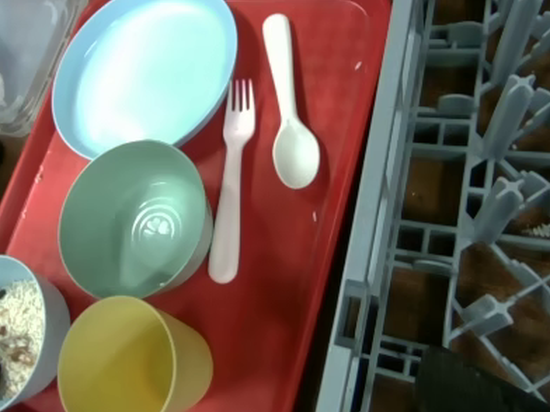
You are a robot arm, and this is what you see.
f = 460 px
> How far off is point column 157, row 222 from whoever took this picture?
roughly 35.6cm
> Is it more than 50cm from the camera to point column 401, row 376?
no
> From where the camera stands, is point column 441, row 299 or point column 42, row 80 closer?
point column 441, row 299
